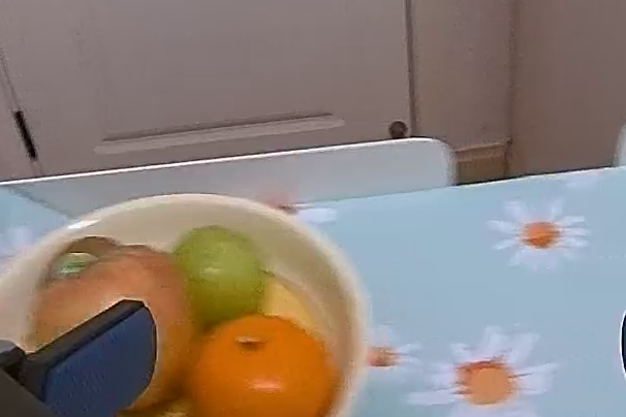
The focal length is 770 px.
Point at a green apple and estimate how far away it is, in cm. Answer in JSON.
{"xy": [223, 273], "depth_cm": 34.1}
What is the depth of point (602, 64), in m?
0.98
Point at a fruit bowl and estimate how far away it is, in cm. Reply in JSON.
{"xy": [344, 332], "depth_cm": 34.1}
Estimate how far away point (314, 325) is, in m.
0.36
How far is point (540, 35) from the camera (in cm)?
126.0
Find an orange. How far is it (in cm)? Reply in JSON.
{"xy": [263, 380], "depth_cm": 28.8}
